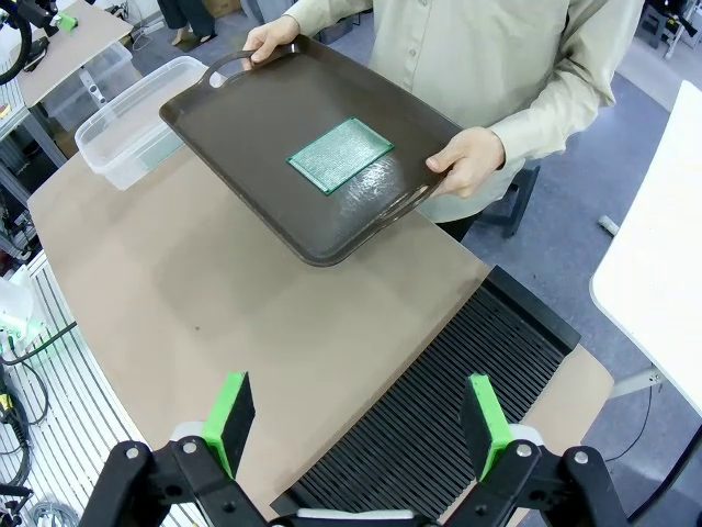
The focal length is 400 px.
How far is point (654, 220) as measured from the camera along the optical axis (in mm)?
674

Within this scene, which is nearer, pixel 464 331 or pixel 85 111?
pixel 464 331

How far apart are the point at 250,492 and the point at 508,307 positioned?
476 millimetres

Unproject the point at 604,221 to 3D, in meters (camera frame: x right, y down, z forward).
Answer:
(1.252, -0.248, 1.673)

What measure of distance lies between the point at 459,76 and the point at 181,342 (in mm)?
606

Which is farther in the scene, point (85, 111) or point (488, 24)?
point (85, 111)

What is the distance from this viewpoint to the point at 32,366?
70.4 cm

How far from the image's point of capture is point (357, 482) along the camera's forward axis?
488 millimetres

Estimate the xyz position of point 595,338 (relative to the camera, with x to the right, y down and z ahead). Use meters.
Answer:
(1.047, 0.289, 1.468)

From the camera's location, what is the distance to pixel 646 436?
124.7 centimetres

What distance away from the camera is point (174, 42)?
2.30 m

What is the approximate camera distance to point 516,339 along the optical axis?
1.845ft

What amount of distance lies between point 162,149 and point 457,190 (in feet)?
1.95

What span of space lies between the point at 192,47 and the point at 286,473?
2.75m

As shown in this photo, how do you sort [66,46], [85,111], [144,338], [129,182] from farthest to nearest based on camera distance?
[85,111] → [66,46] → [129,182] → [144,338]

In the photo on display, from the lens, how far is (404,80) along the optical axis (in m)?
0.61

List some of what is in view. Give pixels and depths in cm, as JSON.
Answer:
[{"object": "rack", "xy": [439, 417], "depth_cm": 52.4}, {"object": "tray", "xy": [253, 132], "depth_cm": 54.2}]

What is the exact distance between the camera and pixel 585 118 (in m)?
0.50
